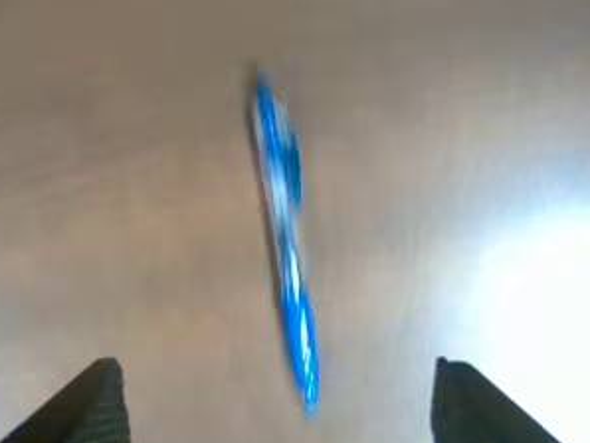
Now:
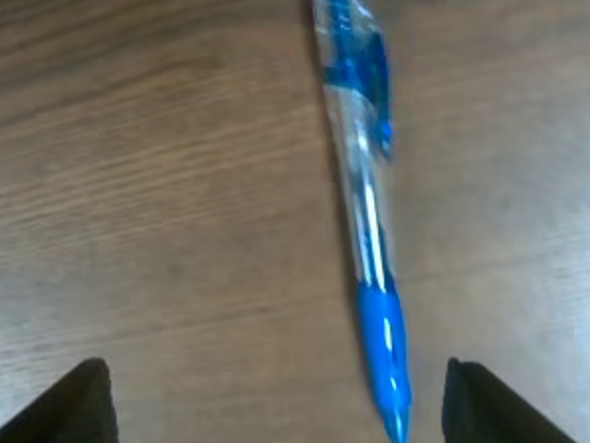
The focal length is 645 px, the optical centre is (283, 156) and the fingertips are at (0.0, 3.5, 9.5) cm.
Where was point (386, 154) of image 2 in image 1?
[300, 214]
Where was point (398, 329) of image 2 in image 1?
[311, 327]
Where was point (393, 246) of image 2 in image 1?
[305, 272]
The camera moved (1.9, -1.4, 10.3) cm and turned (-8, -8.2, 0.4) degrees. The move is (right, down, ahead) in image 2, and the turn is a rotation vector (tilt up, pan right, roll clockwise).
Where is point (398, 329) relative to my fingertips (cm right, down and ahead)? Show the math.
In image 1: (311, 327)
Lens distortion: small
Corrected for the turn = (311, 327) rotated by (8, 8.2, -0.4) degrees = (404, 235)
Parallax in y = 235 - 329 = -94 px
Pixels from centre = 235 - 156 = 79 px
Depth = (focal length × move down - pixels from centre × move ahead) / parallax = (645 × (-1.4) - 79 × 10.3) / (-94) = (-903 - 813.7) / (-94) = -1716.7 / (-94) = 18.3 cm
Right of the camera = (x - centre x) × depth / focal length = (398 - 283) × 18.3 / 645 = 3.3 cm
Down from the camera = (y - centre y) × depth / focal length = (329 - 156) × 18.3 / 645 = 4.9 cm
From the fingertips = (right, down, depth) - fingertips = (3.3, 4.9, 18.3) - (0.0, 3.5, 9.5) = (3.3, 1.4, 8.8) cm
If I closed now, would that point be between the fingertips? no
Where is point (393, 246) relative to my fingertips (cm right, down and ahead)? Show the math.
In image 1: (305, 272)
Lens distortion: small
Corrected for the turn = (305, 272) rotated by (8, 8.2, -0.4) degrees = (398, 181)
Parallax in y = 181 - 246 = -65 px
Pixels from centre = 181 - 156 = 25 px
Depth = (focal length × move down - pixels from centre × move ahead) / parallax = (645 × (-1.4) - 25 × 10.3) / (-65) = (-903 - 257.5) / (-65) = -1160.5 / (-65) = 17.9 cm
Right of the camera = (x - centre x) × depth / focal length = (393 - 283) × 17.9 / 645 = 3.1 cm
Down from the camera = (y - centre y) × depth / focal length = (246 - 156) × 17.9 / 645 = 2.5 cm
From the fingertips = (right, down, depth) - fingertips = (3.1, 2.5, 17.9) - (0.0, 3.5, 9.5) = (3.1, -1.0, 8.4) cm
If I closed now, would that point be between the fingertips? no
